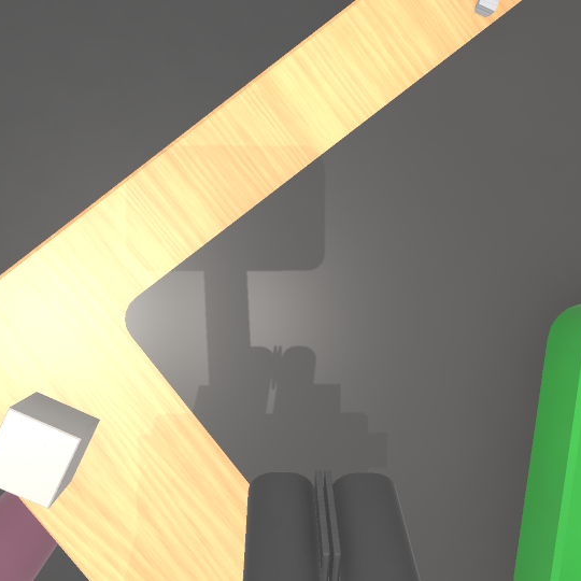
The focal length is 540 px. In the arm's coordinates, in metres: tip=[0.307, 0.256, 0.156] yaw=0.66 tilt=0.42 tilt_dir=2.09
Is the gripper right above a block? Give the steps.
Block: at (38, 449)
Spot straight below the gripper: (276, 373)
Offset right in the picture: about -0.094 m
Offset up in the picture: about -0.023 m
Picture right, in the arm's axes = (cos(yaw), sin(yaw)) = (cos(0.66), sin(0.66)) = (0.790, 0.613)
Picture up, in the arm's axes = (-sin(yaw), cos(yaw)) = (-0.613, 0.790)
Move = offset right * picture right + offset up * picture up = -0.094 * (0.790, 0.613) + (-0.023) * (-0.613, 0.790) = (-0.060, -0.076) m
New position = tip + move = (0.307, 0.256) + (-0.060, -0.076) = (0.247, 0.180) m
Length of the move = sqrt((-0.060)^2 + (-0.076)^2) = 0.097 m
Lined up (within 0.02 m)? 0.097 >= 0.02, so no
